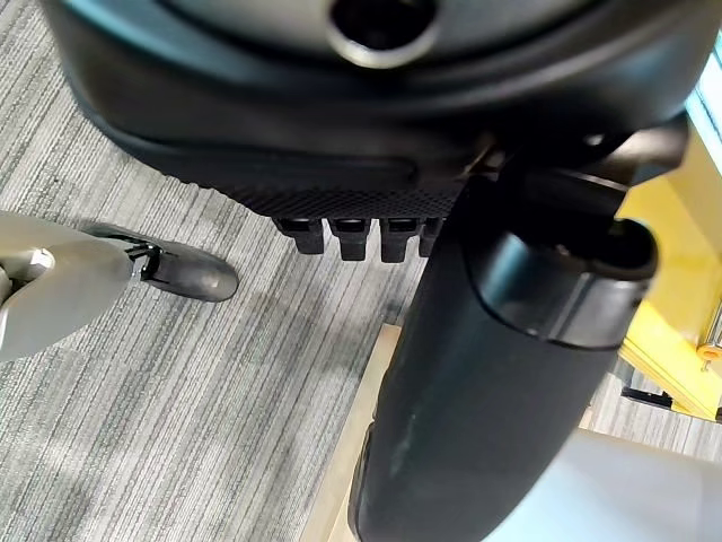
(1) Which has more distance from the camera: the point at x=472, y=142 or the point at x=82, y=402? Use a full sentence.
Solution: Between the point at x=82, y=402 and the point at x=472, y=142, the object deeper in the scene is the point at x=82, y=402.
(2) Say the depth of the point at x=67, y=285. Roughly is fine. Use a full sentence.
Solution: Relative to the camera, the point at x=67, y=285 sits at a depth of 0.23 m.
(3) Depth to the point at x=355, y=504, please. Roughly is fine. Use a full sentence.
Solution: The depth of the point at x=355, y=504 is 0.13 m.
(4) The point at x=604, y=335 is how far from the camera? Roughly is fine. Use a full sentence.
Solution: The camera sees the point at x=604, y=335 at a depth of 0.07 m.
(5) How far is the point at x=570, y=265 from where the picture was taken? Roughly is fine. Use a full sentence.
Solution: The estimated depth of the point at x=570, y=265 from the camera is 0.06 m.
